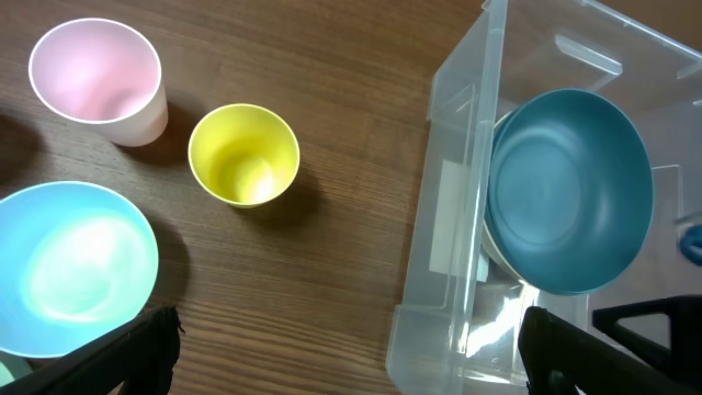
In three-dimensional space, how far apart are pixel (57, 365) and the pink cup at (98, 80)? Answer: 30.1 cm
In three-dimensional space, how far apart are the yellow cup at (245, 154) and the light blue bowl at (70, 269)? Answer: 16.5 cm
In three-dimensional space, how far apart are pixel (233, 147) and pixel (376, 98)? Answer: 16.5 cm
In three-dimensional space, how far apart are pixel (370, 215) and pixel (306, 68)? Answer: 16.7 cm
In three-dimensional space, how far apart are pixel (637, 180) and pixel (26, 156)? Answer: 54.3 cm
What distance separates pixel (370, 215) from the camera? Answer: 36.2 cm
